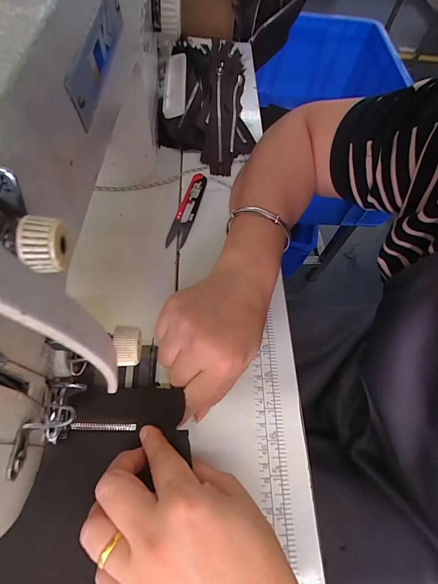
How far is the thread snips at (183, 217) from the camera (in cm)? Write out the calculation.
Edges: (198, 172), (167, 247)
Real size ≈ 9.2 cm
Size in the image = √((198 − 167)² + (247 − 172)²) = 81 px
Focal length ≈ 310 px
Depth = focal length × real size / size in the image = 310 × 9.2 / 81 = 35.2 cm
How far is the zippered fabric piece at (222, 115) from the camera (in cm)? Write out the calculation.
Edges: (230, 41), (216, 175)
Real size ≈ 19.6 cm
Size in the image = √((230 − 216)² + (175 − 41)²) = 135 px
Depth = focal length × real size / size in the image = 310 × 19.6 / 135 = 45.0 cm
